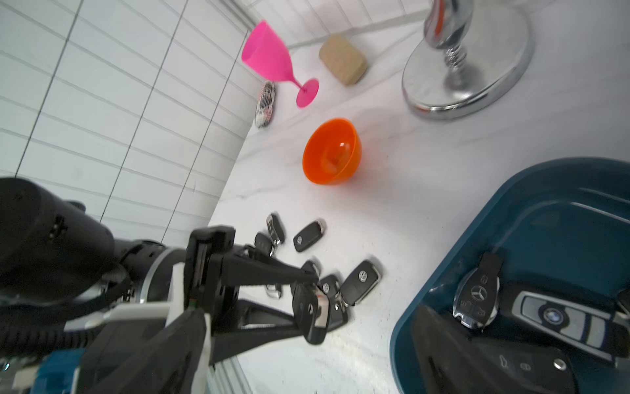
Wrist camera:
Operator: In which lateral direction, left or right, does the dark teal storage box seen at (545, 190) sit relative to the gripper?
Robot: right
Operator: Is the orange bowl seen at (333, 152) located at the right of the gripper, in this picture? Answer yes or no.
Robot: Yes
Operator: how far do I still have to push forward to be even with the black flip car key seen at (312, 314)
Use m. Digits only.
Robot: 0.047
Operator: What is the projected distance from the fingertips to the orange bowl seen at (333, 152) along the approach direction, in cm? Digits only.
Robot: 34.2
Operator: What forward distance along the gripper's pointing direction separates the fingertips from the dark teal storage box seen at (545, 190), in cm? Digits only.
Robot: 12.9
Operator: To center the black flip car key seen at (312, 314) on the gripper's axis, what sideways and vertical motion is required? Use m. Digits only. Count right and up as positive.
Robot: [0.004, -0.057]
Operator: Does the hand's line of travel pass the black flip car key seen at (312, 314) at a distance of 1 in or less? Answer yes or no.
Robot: No
